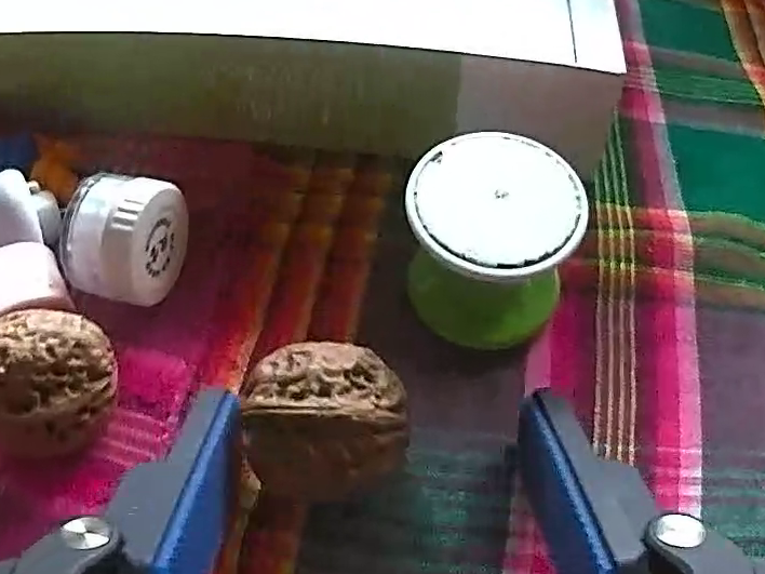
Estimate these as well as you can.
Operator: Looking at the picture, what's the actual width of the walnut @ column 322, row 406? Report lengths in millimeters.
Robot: About 28 millimeters
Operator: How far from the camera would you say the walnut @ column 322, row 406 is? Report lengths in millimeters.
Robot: About 104 millimeters
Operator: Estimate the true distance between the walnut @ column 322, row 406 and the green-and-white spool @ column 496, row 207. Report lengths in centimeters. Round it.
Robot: About 5 centimeters
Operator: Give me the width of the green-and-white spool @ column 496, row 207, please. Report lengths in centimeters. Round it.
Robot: About 3 centimeters
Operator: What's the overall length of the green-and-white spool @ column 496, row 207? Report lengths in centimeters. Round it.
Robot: About 4 centimeters
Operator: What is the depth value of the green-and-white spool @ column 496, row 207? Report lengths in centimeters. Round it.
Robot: About 12 centimeters
